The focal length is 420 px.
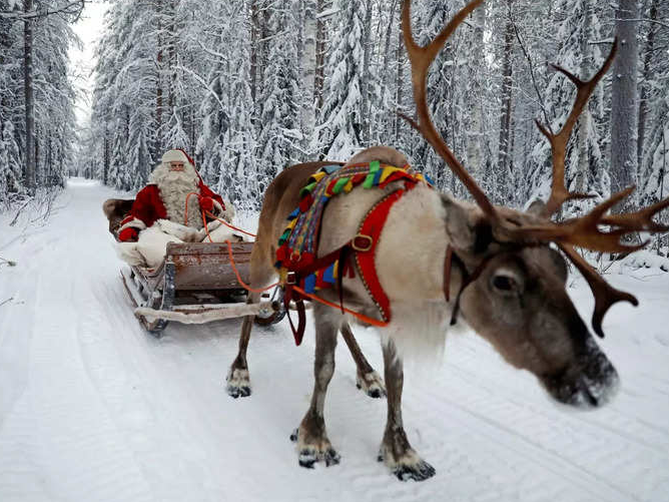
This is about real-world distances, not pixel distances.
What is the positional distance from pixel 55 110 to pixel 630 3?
82.5 ft

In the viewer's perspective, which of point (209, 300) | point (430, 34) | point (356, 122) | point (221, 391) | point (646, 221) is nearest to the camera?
point (646, 221)

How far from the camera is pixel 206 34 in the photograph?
18200 mm

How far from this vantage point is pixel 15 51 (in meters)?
17.7

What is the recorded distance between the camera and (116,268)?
7.42 meters

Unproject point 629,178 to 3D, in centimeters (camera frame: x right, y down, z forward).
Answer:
(505, -124, 724)

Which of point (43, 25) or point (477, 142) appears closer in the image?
point (477, 142)

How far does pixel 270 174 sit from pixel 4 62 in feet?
40.3

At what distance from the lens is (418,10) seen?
17.1m

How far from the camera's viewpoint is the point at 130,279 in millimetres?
6079

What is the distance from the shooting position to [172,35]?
17.7 metres

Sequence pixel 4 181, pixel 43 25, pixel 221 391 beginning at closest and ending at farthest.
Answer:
pixel 221 391 → pixel 4 181 → pixel 43 25

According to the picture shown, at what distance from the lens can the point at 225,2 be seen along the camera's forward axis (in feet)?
53.6

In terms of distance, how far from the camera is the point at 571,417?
10.00ft

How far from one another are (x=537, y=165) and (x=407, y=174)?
15884 millimetres

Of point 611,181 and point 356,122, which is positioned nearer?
point 611,181

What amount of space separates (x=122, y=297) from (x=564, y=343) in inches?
220

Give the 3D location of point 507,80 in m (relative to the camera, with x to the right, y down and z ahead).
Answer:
(6.53, -6.45, 15.94)

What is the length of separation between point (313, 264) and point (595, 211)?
145 cm

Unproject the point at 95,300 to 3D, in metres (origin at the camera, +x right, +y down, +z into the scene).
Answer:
(-3.09, 0.63, 5.39)

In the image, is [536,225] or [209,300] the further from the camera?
[209,300]

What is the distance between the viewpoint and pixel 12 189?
16.3 m

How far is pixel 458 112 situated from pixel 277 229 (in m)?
15.2
